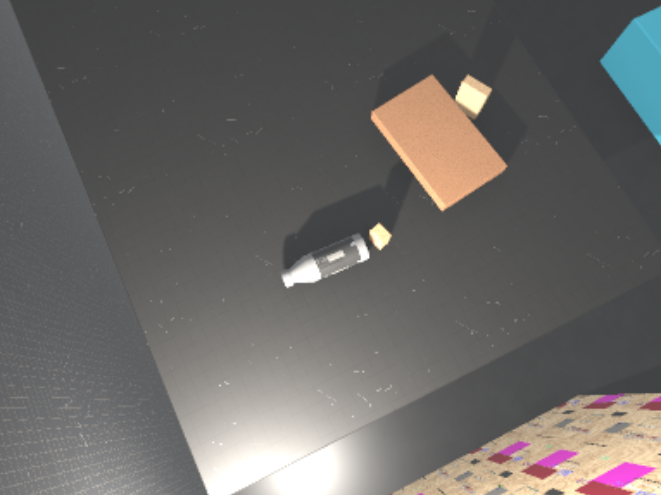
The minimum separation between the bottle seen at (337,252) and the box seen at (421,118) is 15.6 cm.
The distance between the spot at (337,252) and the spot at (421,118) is 30.7 cm.
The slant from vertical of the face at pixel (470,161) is 90°.
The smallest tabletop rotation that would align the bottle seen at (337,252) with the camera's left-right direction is 23°.
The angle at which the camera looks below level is 75°.
